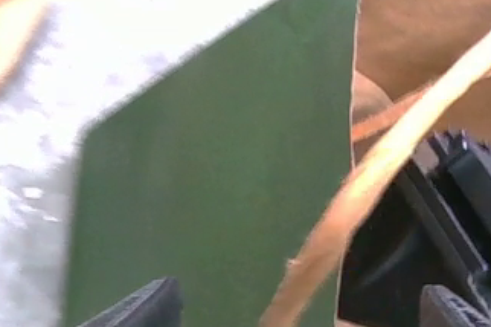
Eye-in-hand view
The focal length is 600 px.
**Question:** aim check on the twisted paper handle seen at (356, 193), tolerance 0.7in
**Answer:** no

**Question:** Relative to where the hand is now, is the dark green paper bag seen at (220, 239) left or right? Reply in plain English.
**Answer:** I'm going with left.

